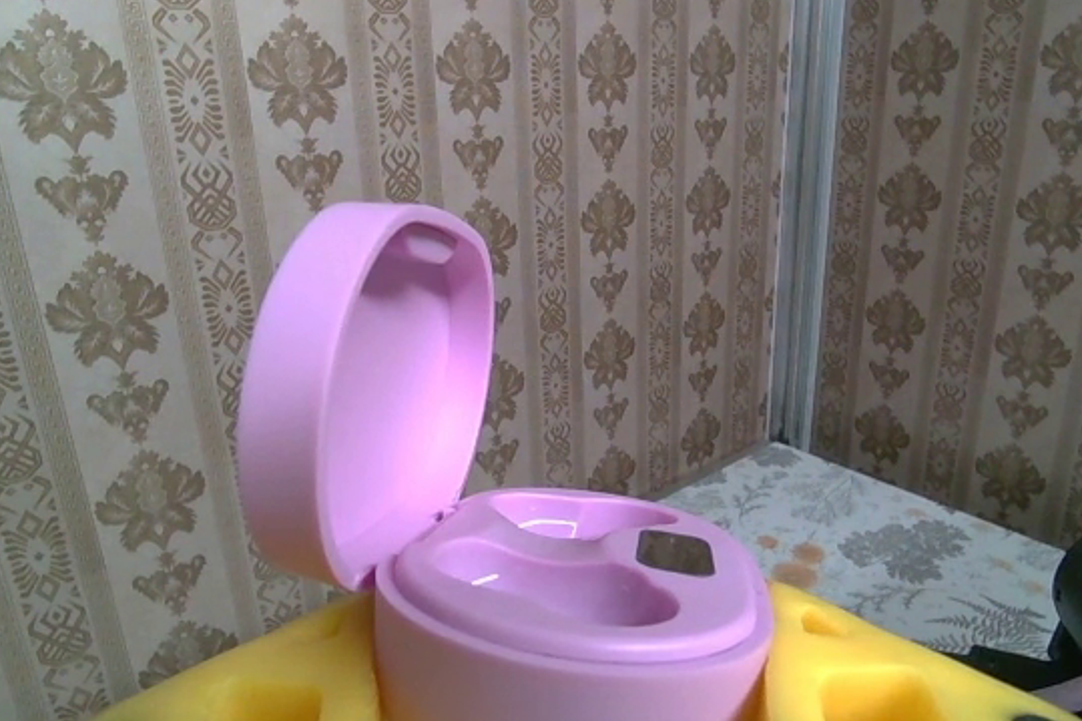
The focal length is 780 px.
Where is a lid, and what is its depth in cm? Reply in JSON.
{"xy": [368, 372], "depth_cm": 9.4}
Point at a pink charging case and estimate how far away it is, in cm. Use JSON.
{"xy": [573, 639], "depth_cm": 6.1}
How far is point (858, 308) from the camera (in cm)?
88.9
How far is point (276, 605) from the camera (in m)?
0.609
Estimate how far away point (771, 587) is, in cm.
8.6
